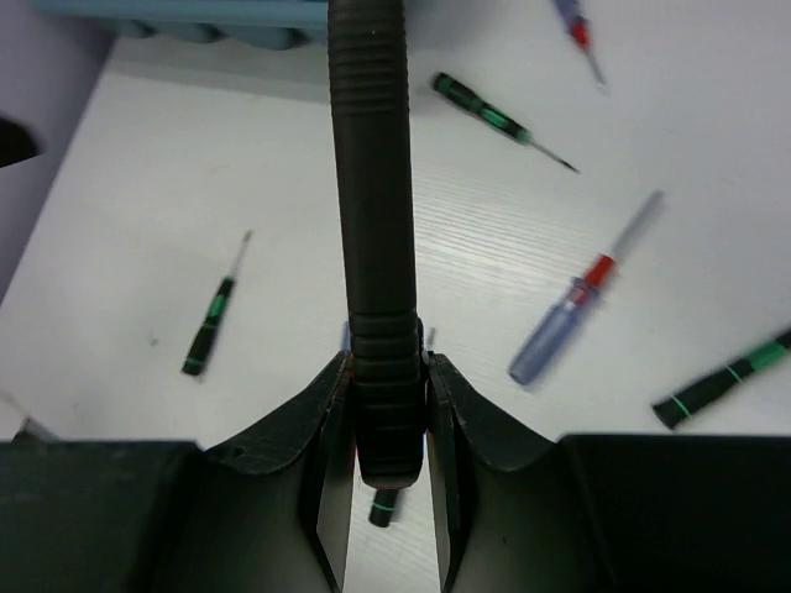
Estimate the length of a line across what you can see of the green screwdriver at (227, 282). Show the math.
Actual size ≈ 14.4 cm
Opposite edges: (191, 374), (248, 231)
Size in the image = sqrt((248 - 191)^2 + (374 - 231)^2) = 154 px
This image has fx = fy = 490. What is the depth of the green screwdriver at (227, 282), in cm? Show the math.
Distance from the camera = focal length * actual size / size in the image = 490 * 14.4 / 154 = 45.8 cm
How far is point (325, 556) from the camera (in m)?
0.083
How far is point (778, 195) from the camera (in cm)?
30.0
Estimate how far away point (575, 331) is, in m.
0.331
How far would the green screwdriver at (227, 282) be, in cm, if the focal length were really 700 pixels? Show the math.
Distance from the camera = focal length * actual size / size in the image = 700 * 14.4 / 154 = 65.5 cm
